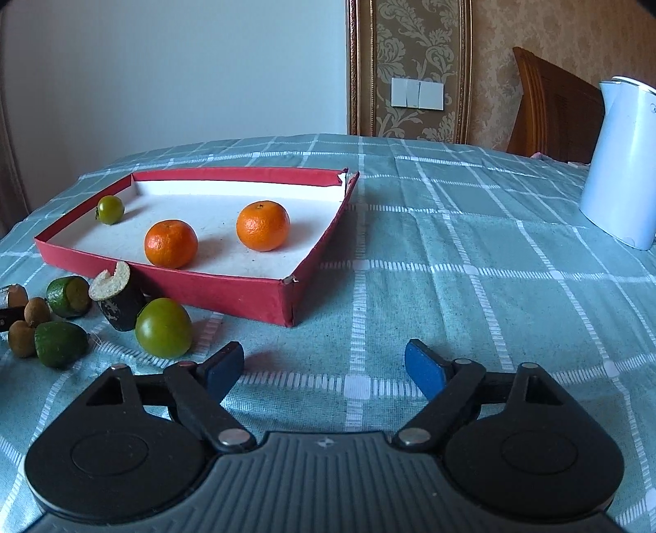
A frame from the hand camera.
Q: Which one is deeper in the image, the green tomato at (165,330) or the orange at (263,222)?
A: That's the orange.
Q: narrower than 0.91 inches, the orange at (263,222)? (Y/N)
A: N
